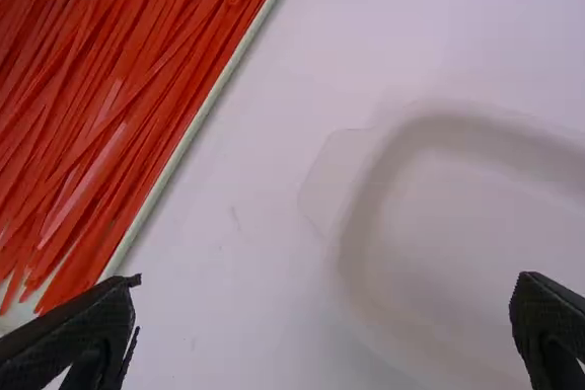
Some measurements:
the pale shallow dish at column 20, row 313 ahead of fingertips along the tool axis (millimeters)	115
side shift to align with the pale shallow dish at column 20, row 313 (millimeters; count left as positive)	+199
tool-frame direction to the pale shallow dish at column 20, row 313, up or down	down
